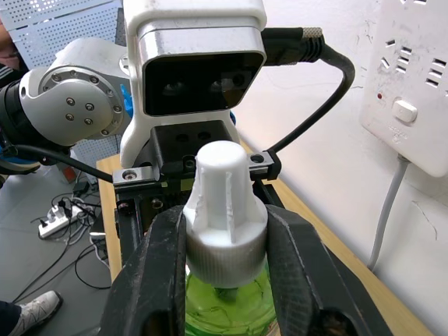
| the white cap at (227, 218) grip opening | 2.5 centimeters. |
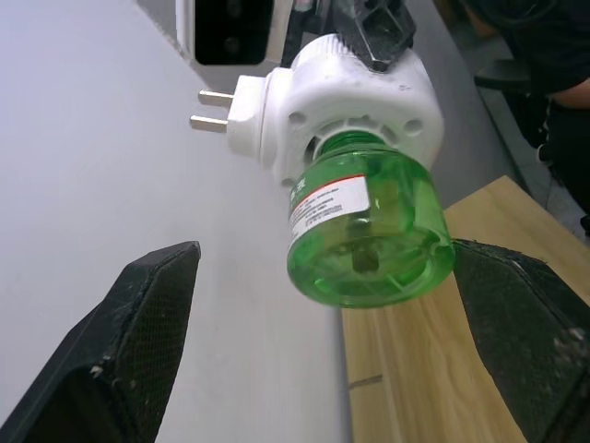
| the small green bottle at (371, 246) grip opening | 4.0 centimeters. |
